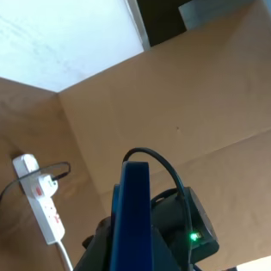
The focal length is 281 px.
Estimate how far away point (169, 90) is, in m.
0.94
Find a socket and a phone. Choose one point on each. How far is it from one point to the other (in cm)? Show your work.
Socket: pixel (47, 207), depth ≈ 62.9 cm
Phone: pixel (133, 221), depth ≈ 7.9 cm
Difference across the image ≈ 22.5 cm
Depth difference = 62.9 - 7.9 = 55.0 cm
Total distance = sqrt(difference across the image^2 + depth difference^2) = sqrt(22.5^2 + 55.0^2) = 59.4 cm
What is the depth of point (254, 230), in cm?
92.7
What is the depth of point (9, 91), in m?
0.72
